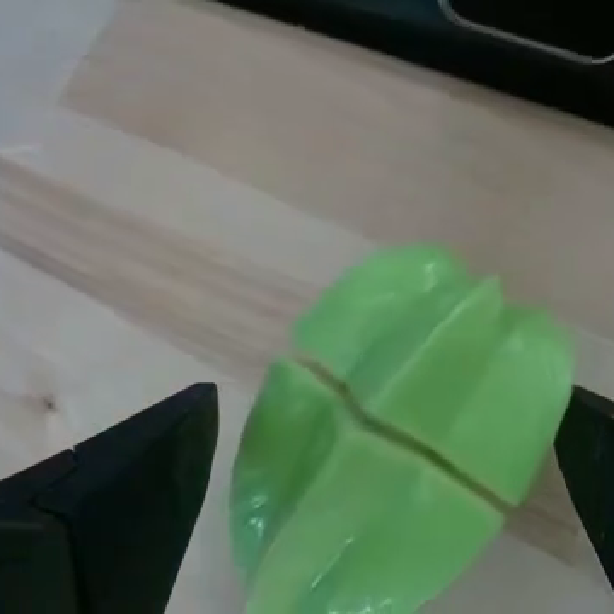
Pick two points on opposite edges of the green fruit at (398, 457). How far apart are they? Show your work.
Physical size ~ 4.7 cm
Edges: (261, 389), (505, 511)
Size in the image = sqrt((505 - 261)**2 + (511 - 389)**2) = 273 px
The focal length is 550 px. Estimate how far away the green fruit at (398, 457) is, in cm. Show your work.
Depth = focal length * physical size / size in the image = 550 * 4.7 / 273 = 9.5 cm
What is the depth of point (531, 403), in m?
0.093
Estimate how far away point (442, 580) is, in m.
0.089
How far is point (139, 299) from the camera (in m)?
0.155
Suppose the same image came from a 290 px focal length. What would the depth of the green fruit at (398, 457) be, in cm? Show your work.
Depth = focal length * physical size / size in the image = 290 * 4.7 / 273 = 5.0 cm
